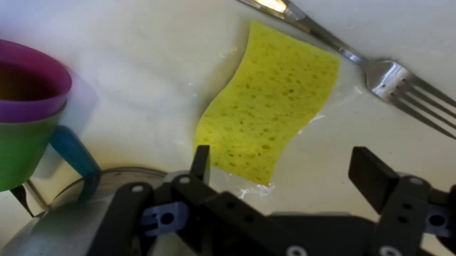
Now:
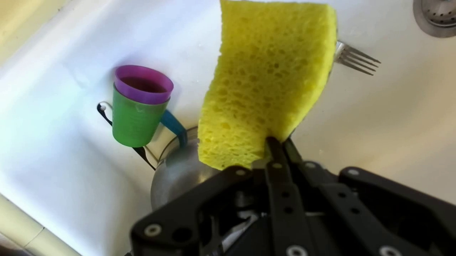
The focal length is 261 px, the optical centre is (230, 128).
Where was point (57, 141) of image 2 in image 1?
out of view
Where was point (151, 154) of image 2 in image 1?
[37, 196]
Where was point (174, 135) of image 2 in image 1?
[77, 175]
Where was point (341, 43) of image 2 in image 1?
[401, 68]
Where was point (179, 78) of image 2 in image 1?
[94, 78]
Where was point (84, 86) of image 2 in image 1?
out of view
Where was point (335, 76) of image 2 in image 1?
[377, 126]
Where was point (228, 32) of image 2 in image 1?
moved
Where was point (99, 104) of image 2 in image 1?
out of view
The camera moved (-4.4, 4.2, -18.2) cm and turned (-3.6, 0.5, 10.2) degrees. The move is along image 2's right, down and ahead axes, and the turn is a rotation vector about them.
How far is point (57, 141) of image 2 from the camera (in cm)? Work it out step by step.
Match in image 1: out of view, so can't triangulate
Depth by eye ≈ 36.8 cm
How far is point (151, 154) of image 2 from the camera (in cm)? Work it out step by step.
Match in image 1: (37, 196)
Lens distortion: small
Corrected for the turn = (37, 196) rotated by (3.6, -0.5, -10.2) degrees = (51, 212)
Shift in x = 51 − 151 = -100 px
Pixels from centre = 51 − 230 = -179 px
Depth = (focal length × move right − pixels from centre × move ahead) ÷ shift = (261 × (-4.4) − (-179) × (-18.2)) ÷ (-100) = (-1148.4 − 3257.8) ÷ (-100) = -4406.2 ÷ (-100) = 44.1 cm
